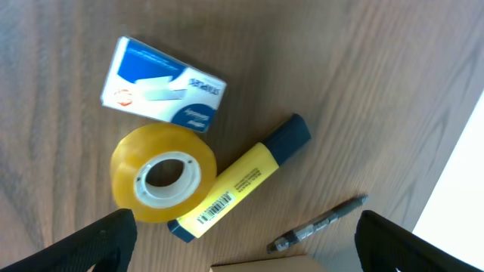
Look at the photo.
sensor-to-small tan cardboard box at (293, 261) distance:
258 millimeters
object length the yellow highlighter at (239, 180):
114 millimeters
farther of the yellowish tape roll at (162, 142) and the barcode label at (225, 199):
the barcode label
